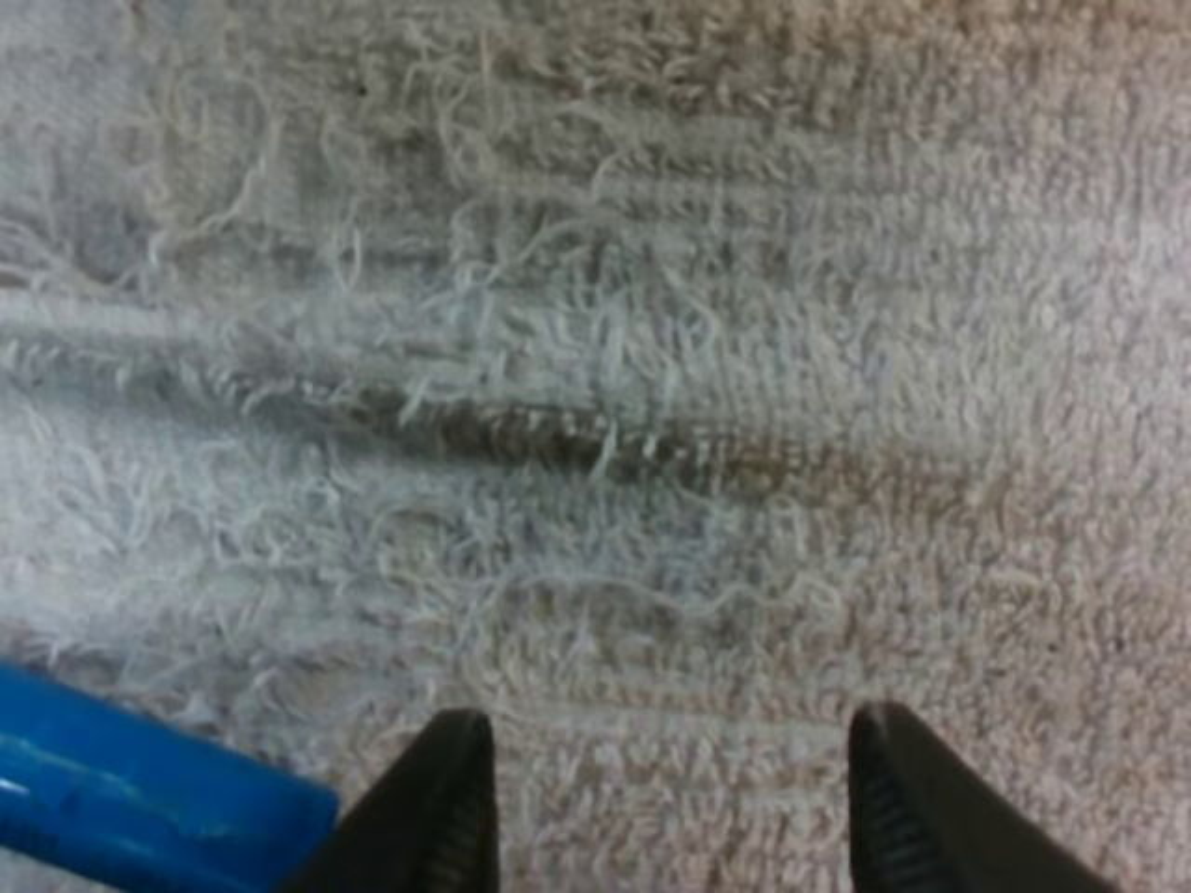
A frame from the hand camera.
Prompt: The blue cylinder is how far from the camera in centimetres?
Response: 12

